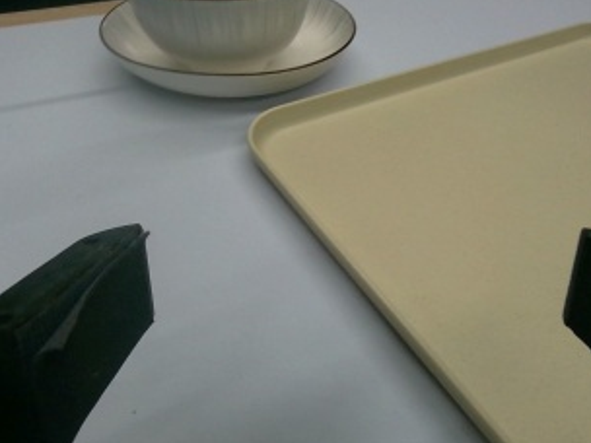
Say whether point <148, 12> is located less than 33 cm from the camera that shot this. Reply YES or NO. -> YES.
How far into the scene is point <20, 96>, counting from the camera? Use centimetres. -> 28.7
How far into the scene is point <76, 278>, counting from the camera? Use centimetres. -> 6.7
From point <148, 12>, how far is point <158, 243>? Use centimetres. -> 13.5
Give me the range from the camera to point <374, 232>. Use centimetres. -> 20.4
